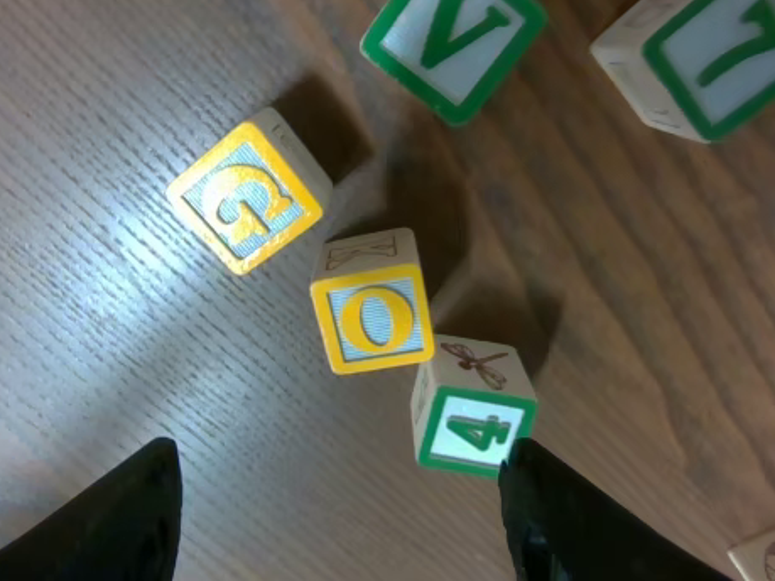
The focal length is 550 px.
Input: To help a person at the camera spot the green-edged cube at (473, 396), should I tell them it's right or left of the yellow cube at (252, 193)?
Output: right
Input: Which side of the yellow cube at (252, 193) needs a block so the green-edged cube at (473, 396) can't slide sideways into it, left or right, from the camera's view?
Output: right
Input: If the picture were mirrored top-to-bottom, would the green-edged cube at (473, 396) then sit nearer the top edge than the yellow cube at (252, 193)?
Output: yes
